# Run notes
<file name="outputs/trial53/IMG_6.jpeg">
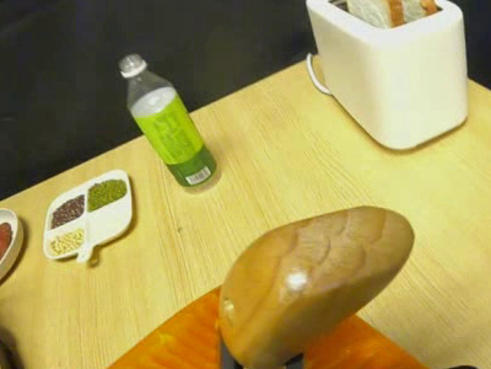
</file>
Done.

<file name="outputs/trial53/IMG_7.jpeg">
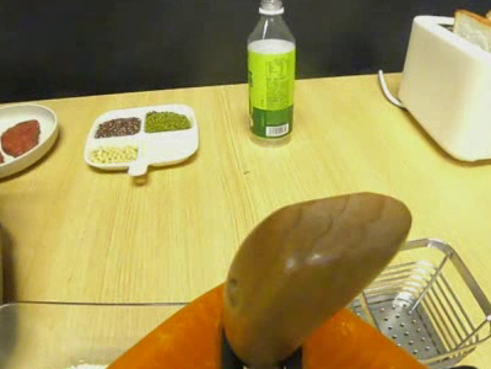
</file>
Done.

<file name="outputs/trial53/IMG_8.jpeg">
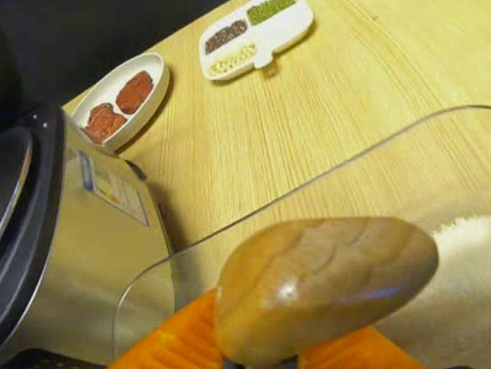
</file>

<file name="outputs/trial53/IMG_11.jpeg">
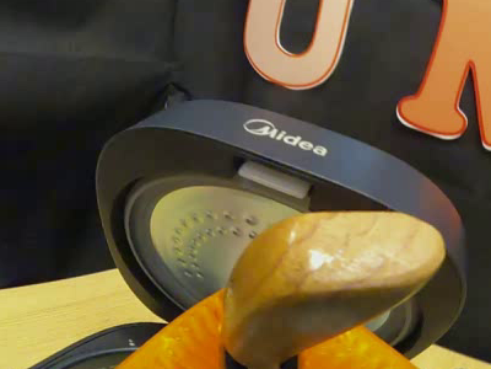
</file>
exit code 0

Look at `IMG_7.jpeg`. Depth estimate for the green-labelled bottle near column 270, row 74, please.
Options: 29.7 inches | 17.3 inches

17.3 inches

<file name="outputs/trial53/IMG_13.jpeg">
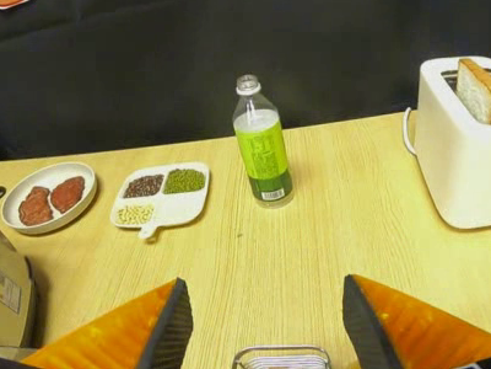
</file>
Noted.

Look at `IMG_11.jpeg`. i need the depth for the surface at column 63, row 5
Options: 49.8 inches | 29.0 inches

29.0 inches

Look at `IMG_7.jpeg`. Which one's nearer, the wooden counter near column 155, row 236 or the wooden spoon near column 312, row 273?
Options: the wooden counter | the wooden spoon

the wooden spoon

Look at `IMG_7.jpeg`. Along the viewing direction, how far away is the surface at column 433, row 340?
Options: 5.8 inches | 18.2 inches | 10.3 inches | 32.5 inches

10.3 inches

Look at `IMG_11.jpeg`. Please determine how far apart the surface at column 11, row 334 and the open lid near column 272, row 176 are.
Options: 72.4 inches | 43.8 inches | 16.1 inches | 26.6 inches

26.6 inches

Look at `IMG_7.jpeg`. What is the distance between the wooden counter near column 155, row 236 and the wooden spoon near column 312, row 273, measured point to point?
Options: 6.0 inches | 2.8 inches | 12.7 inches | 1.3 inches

12.7 inches

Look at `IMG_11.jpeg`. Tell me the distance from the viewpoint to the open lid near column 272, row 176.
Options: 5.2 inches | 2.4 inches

5.2 inches

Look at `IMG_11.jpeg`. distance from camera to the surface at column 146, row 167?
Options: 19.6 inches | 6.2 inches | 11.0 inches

6.2 inches

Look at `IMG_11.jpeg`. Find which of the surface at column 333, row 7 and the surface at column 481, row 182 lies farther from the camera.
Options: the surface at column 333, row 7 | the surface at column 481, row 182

the surface at column 333, row 7

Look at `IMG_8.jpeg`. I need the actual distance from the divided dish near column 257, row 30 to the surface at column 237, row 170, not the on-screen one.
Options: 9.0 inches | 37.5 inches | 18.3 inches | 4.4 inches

9.0 inches

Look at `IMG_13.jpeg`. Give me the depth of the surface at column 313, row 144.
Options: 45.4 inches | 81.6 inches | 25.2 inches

25.2 inches

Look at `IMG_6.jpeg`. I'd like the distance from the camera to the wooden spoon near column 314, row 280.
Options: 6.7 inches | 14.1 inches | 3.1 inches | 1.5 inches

3.1 inches

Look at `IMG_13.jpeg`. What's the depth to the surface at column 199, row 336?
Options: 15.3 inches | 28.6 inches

15.3 inches

